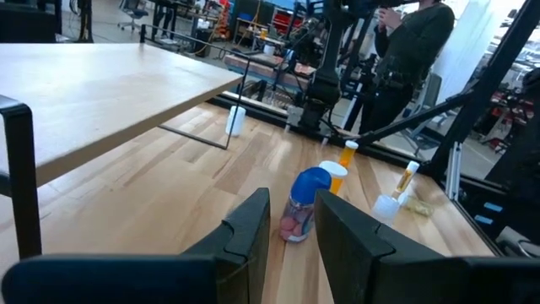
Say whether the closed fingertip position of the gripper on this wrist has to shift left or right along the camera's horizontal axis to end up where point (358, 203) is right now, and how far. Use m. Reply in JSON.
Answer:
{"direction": "right", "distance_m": 0.146}

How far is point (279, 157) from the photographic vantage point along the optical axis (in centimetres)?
58.1

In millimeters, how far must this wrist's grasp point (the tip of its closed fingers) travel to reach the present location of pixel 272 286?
207

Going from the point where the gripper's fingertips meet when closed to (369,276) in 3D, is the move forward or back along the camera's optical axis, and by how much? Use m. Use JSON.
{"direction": "back", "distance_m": 0.048}

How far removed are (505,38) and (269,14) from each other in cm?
327.1

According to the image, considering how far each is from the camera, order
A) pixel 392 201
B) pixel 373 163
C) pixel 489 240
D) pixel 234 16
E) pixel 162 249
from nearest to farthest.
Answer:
pixel 162 249 → pixel 392 201 → pixel 489 240 → pixel 373 163 → pixel 234 16

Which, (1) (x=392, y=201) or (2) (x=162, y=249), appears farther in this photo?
(1) (x=392, y=201)

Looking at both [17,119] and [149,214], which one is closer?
[17,119]

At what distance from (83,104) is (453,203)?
0.711 meters

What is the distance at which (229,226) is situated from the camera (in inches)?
2.84

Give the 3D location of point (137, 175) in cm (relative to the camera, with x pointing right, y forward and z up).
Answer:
(-19.0, 38.4, -2.9)

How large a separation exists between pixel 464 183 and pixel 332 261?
0.813 m

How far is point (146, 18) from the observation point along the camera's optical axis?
365.5 centimetres

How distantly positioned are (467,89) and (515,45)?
0.391 feet

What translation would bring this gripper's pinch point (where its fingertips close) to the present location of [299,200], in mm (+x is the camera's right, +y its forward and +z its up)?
(23, 209, -34)

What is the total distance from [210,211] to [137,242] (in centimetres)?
9.9

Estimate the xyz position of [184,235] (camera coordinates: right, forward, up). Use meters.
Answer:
(-0.100, 0.311, -0.092)

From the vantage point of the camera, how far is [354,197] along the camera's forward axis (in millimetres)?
513

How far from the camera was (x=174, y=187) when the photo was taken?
0.383 m

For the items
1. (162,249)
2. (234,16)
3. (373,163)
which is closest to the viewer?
(162,249)

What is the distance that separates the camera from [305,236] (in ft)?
1.177

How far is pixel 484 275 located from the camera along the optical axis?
3.5 cm

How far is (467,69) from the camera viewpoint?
366.1 centimetres

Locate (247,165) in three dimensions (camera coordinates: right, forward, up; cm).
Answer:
(-4.5, 50.9, -2.0)

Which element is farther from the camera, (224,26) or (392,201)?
(224,26)

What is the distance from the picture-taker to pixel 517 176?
735 mm

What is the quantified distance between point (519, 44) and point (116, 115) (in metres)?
0.779
